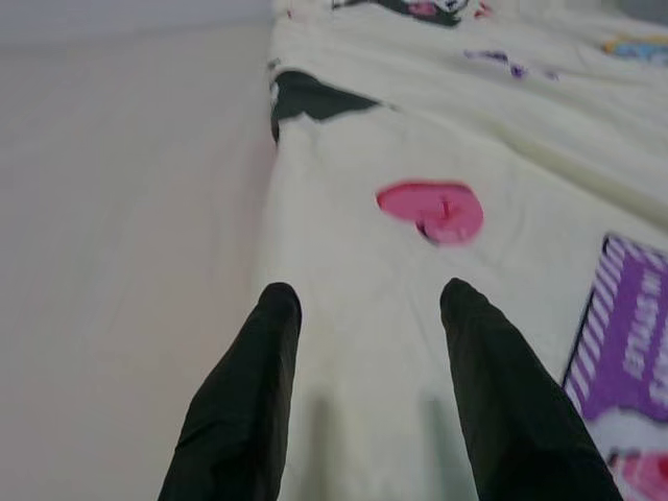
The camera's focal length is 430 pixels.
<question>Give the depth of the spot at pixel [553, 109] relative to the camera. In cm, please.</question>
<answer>35.2 centimetres</answer>
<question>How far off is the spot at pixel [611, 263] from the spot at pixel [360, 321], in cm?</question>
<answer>15.4 centimetres</answer>
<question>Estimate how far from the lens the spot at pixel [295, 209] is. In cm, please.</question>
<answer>27.5 centimetres</answer>
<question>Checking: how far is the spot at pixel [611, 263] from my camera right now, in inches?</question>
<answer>9.7 inches</answer>
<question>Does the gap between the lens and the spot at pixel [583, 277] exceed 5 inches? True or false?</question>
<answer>true</answer>
